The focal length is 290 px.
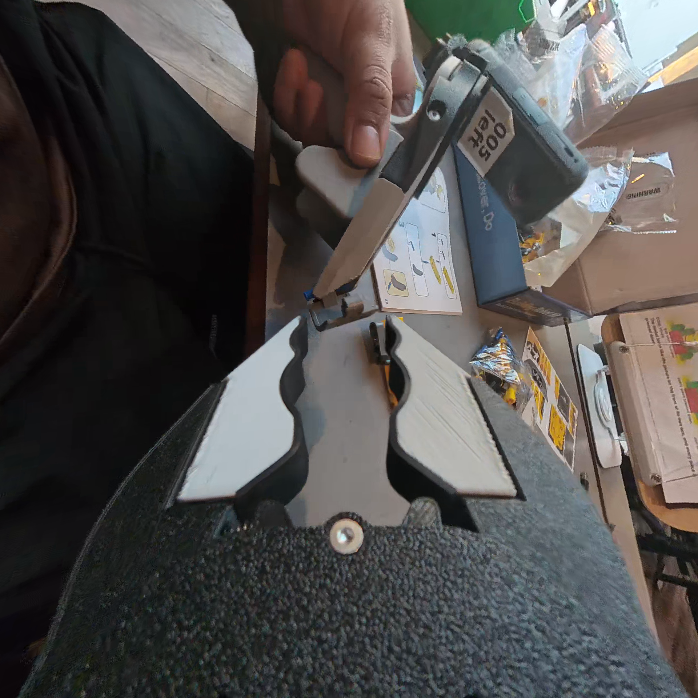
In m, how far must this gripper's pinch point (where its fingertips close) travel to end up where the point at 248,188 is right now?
0.257

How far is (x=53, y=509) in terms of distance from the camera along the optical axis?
166mm

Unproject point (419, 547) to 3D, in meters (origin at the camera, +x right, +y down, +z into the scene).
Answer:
(0.012, 0.034, 0.050)

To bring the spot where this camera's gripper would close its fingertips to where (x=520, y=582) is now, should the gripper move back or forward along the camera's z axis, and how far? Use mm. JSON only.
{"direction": "back", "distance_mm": 107}

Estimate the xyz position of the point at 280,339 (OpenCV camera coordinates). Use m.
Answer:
(-0.027, -0.004, 0.114)

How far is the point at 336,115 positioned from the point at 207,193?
178 millimetres

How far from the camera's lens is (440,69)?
0.497 ft

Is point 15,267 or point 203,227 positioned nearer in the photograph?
point 15,267

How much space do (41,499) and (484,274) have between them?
0.409 meters

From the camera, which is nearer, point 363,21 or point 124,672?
point 124,672

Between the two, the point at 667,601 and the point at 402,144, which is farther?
the point at 667,601

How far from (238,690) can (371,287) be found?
22.2 centimetres

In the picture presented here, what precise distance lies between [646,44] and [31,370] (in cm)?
411.9

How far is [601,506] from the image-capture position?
47.8cm

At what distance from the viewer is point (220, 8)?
1029 mm

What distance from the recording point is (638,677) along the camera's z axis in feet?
0.133

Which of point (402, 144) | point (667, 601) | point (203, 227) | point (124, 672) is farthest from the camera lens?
point (667, 601)

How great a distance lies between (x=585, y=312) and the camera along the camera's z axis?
0.407 metres

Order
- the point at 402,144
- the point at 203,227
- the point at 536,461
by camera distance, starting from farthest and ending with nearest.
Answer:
the point at 203,227
the point at 402,144
the point at 536,461

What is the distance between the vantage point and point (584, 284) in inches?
17.83

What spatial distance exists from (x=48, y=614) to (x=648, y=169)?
0.752 m

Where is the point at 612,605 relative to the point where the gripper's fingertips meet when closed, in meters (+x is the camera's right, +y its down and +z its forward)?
(0.043, 0.055, -0.106)

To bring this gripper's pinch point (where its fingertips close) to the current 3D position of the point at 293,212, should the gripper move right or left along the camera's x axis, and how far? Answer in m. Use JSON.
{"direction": "left", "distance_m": 0.038}

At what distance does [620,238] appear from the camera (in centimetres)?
44.2

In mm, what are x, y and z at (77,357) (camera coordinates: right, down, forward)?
(-175, 5, 189)

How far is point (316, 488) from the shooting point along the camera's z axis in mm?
172

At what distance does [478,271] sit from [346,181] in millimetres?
251
